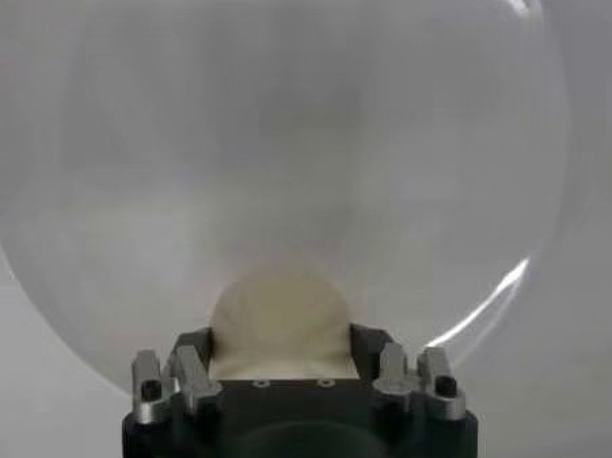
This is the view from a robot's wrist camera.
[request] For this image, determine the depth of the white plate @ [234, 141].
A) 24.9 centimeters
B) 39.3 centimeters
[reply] A
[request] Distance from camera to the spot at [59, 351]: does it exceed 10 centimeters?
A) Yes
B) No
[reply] A
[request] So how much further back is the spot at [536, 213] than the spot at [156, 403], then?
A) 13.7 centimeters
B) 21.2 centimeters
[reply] A
